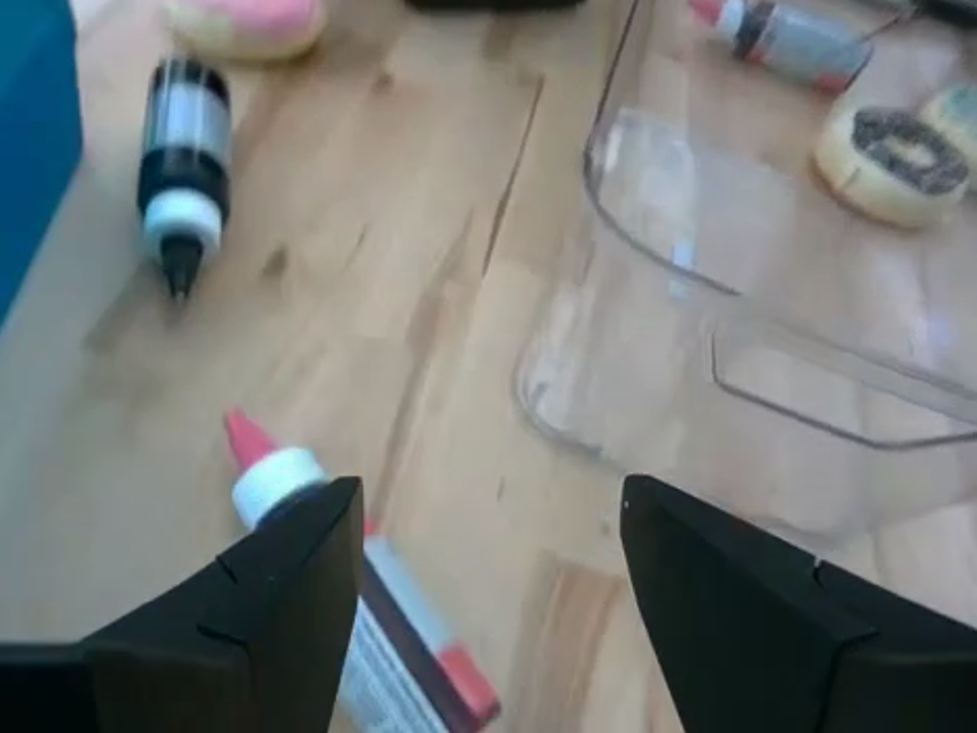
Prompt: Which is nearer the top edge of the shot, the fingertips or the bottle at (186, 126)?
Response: The bottle at (186, 126).

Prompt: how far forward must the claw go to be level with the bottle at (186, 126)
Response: 187 mm.

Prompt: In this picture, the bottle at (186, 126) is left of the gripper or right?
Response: Left.

